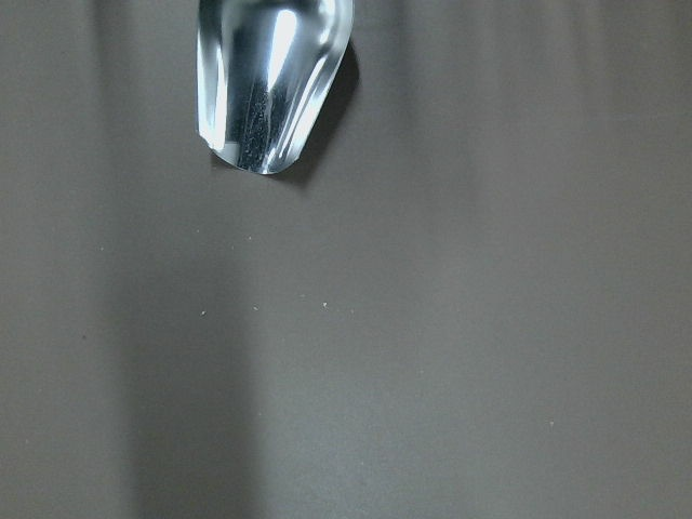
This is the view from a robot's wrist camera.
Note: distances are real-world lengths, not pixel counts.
Operator: What distance separates point x=292, y=276 from point x=329, y=245? Reply in plain English.
Robot: ~3.3 centimetres
Operator: What depth does the camera see point x=292, y=276 at? Reply in plain English.
Robot: The camera is 34.5 centimetres from point x=292, y=276.
Operator: How far is point x=595, y=28 from where the picture was taken? Reply in plain English.
Robot: Point x=595, y=28 sits about 34.8 centimetres away.
Operator: Distance of point x=329, y=245 from camera < 20 centimetres? True or false?
Robot: false
Operator: For this image, is point x=584, y=433 less than 44 centimetres away from the camera? True or false?
Robot: true
Operator: Point x=244, y=305 — depth? Reply in plain English.
Robot: I'd say 34.4 centimetres.
Operator: What depth does the camera see point x=551, y=124 at? Reply in plain English.
Robot: I'd say 34.8 centimetres.
Operator: How far does point x=479, y=394 lie from the point of view of this shot? Reply in plain English.
Robot: Its depth is about 34.7 centimetres.
